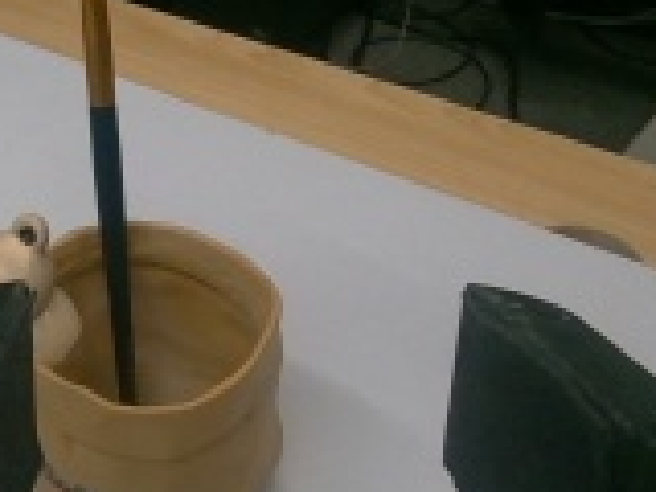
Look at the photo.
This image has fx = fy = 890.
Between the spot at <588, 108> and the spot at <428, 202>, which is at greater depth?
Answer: the spot at <588, 108>
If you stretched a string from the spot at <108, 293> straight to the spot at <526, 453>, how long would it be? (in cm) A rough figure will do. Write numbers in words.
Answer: nineteen centimetres
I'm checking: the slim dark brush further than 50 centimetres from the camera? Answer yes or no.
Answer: no
